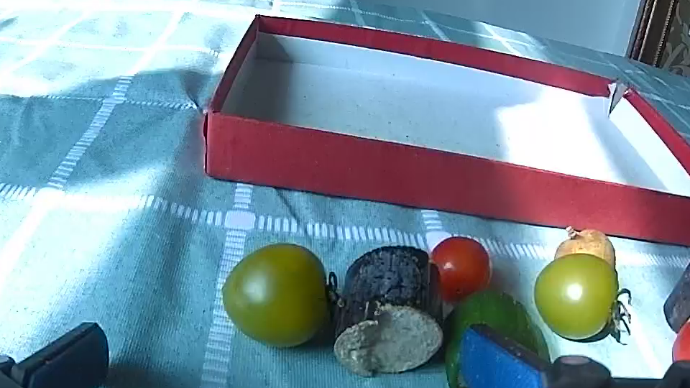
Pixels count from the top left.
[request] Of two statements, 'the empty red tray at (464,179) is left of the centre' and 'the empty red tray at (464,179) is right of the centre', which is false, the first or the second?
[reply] the first
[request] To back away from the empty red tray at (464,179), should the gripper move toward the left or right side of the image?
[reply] left
